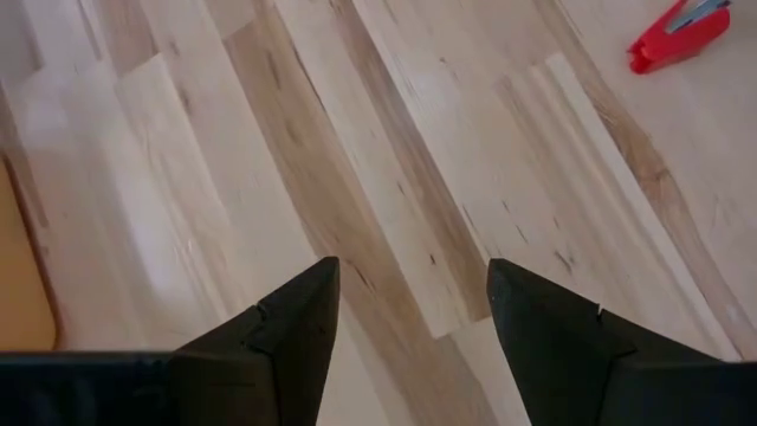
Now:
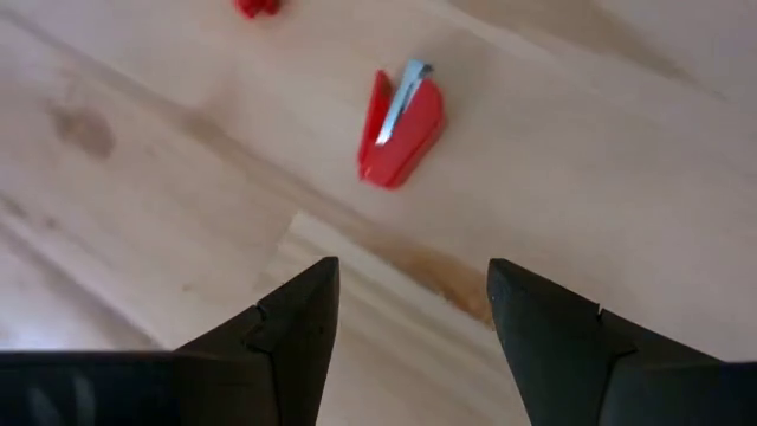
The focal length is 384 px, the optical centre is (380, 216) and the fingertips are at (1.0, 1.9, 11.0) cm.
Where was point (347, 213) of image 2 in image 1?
[595, 73]
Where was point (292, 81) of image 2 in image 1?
out of view
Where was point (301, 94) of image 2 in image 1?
out of view
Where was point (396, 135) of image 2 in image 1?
[677, 34]
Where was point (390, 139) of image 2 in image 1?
[673, 33]
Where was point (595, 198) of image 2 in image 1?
out of view
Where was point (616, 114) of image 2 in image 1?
out of view
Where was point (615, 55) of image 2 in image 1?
out of view
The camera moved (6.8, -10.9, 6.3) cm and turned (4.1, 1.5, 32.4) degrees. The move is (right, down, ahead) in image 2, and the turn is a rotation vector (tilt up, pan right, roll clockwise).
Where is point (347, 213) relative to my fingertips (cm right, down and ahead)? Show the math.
Match in image 1: (595, 73)
Lens distortion: small
Corrected for the turn = (595, 73) rotated by (-4.1, -1.5, -32.4) degrees = (478, 18)
Parallax in y = 18 - 213 = -195 px
Pixels from centre = 18 - 216 = -198 px
Depth = (focal length * move down - pixels from centre * move ahead) / parallax = (384 * (-10.9) - (-198) * 6.3) / (-195) = (-4185.6 - (-1247.4)) / (-195) = -2938.2 / (-195) = 15.1 cm
Right of the camera = (x - centre x) * depth / focal length = (347 - 380) * 15.1 / 384 = -1.3 cm
Down from the camera = (y - centre y) * depth / focal length = (213 - 216) * 15.1 / 384 = -0.1 cm
Offset = (right, down, depth) - fingertips = (-1.3, -0.1, 15.1) - (1.0, 1.9, 11.0) = (-2.3, -2.0, 4.1) cm
Between the fingers? no
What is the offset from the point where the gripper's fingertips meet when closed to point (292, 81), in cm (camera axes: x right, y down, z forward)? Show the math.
Match in image 1: out of view, so can't triangulate
Depth ≈ 15.3 cm
Right of the camera = (x - centre x) * depth / focal length = (292 - 380) * 15.3 / 384 = -3.5 cm
Down from the camera = (y - centre y) * depth / focal length = (81 - 216) * 15.3 / 384 = -5.4 cm
Offset = (right, down, depth) - fingertips = (-3.5, -5.4, 15.3) - (1.0, 1.9, 11.0) = (-4.5, -7.3, 4.3) cm
Between the fingers? no
